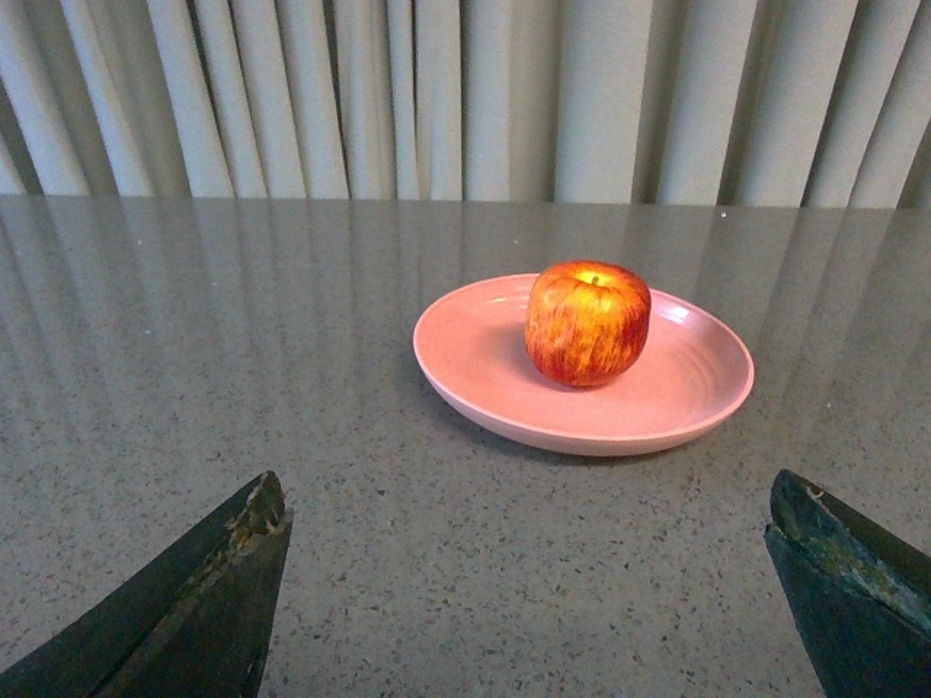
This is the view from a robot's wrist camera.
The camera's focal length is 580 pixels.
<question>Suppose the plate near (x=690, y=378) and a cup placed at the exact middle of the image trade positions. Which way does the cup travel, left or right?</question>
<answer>Right.</answer>
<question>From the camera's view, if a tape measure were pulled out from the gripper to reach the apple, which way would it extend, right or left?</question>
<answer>Right.</answer>
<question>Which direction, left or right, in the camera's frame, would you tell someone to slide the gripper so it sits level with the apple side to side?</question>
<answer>Right.</answer>
